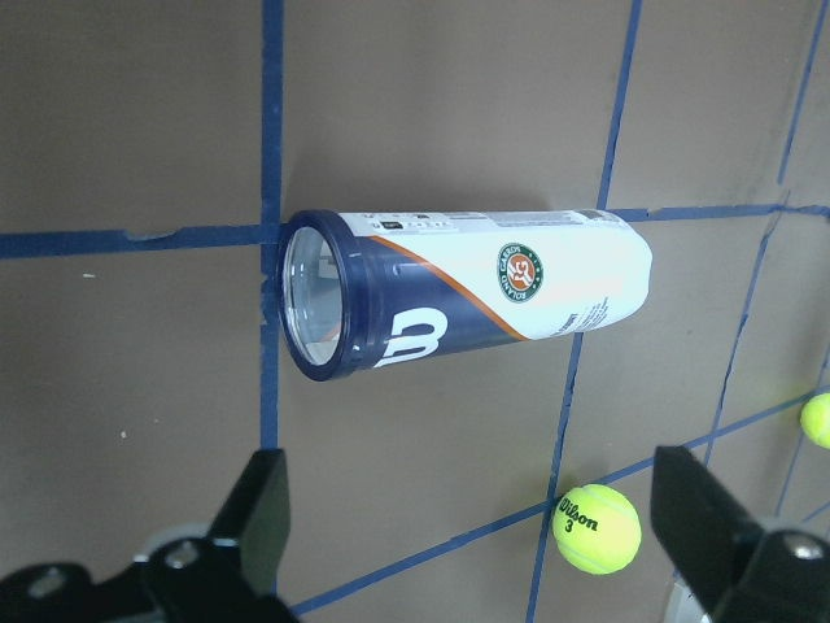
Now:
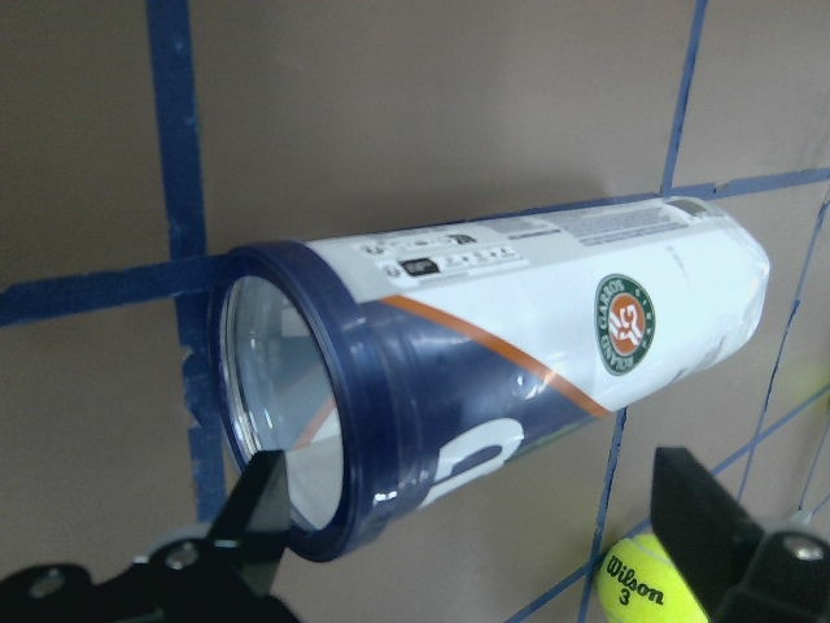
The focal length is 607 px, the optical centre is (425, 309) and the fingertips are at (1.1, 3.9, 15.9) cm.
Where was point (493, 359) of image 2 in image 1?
[427, 273]
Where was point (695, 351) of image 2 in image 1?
[584, 304]
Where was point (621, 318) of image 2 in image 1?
[517, 267]
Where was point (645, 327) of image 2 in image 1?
[534, 276]
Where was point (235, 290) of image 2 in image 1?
[295, 237]
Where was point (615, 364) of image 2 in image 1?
[511, 294]
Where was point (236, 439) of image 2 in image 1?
[287, 324]
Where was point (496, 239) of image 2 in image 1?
[441, 218]
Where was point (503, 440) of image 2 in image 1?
[435, 323]
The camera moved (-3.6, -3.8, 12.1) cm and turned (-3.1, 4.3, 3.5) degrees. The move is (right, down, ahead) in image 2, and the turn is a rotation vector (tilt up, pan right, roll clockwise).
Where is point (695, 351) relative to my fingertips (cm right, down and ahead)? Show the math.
Same point in image 1: (584, 304)
Lens distortion: small
Corrected for the turn = (584, 304) rotated by (3.1, -4.3, -3.5) degrees = (535, 263)
Shift in x = 535 - 695 = -160 px
Pixels from centre = 535 - 425 = 110 px
Depth = (focal length · move right - pixels from centre · move ahead) / shift = (607 · (-3.6) - 110 · 12.1) / (-160) = (-2185.2 - 1331) / (-160) = -3516.2 / (-160) = 22.0 cm
Right of the camera = (x - centre x) · depth / focal length = (695 - 425) · 22.0 / 607 = 9.8 cm
Down from the camera = (y - centre y) · depth / focal length = (351 - 309) · 22.0 / 607 = 1.5 cm
Offset = (right, down, depth) - fingertips = (9.8, 1.5, 22.0) - (1.1, 3.9, 15.9) = (8.7, -2.4, 6.1) cm
Between the fingers? no
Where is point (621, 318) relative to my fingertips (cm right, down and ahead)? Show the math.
Same point in image 1: (517, 267)
Lens distortion: small
Corrected for the turn = (517, 267) rotated by (3.1, -4.3, -3.5) degrees = (468, 230)
Shift in x = 468 - 621 = -153 px
Pixels from centre = 468 - 425 = 43 px
Depth = (focal length · move right - pixels from centre · move ahead) / shift = (607 · (-3.6) - 43 · 12.1) / (-153) = (-2185.2 - 520.3) / (-153) = -2705.5 / (-153) = 17.7 cm
Right of the camera = (x - centre x) · depth / focal length = (621 - 425) · 17.7 / 607 = 5.7 cm
Down from the camera = (y - centre y) · depth / focal length = (318 - 309) · 17.7 / 607 = 0.3 cm
Offset = (right, down, depth) - fingertips = (5.7, 0.3, 17.7) - (1.1, 3.9, 15.9) = (4.6, -3.6, 1.8) cm
Between the fingers? no
